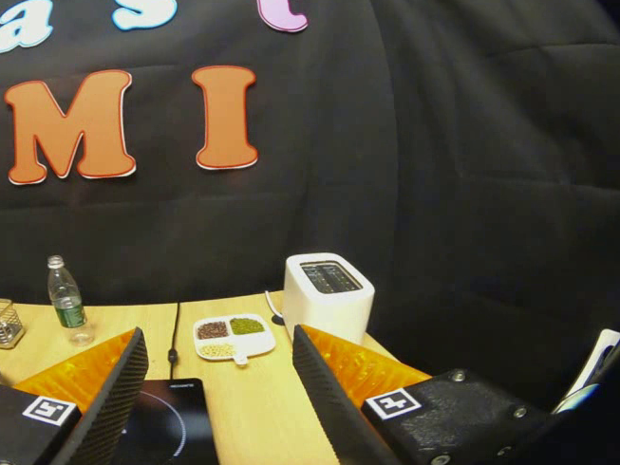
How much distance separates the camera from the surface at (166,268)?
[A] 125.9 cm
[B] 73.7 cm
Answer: B
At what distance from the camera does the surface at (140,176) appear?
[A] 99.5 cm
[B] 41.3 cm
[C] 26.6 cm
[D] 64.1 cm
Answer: D
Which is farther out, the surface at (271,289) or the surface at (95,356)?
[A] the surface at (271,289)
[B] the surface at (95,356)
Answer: A
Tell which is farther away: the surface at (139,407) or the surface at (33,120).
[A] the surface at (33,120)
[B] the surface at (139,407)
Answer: A
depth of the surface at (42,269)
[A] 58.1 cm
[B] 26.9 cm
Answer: A
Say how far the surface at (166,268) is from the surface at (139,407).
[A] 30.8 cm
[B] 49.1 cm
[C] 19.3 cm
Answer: B
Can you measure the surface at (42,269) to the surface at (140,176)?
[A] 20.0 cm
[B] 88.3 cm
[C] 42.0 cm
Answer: C
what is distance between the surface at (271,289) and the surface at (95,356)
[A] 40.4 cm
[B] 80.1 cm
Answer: B
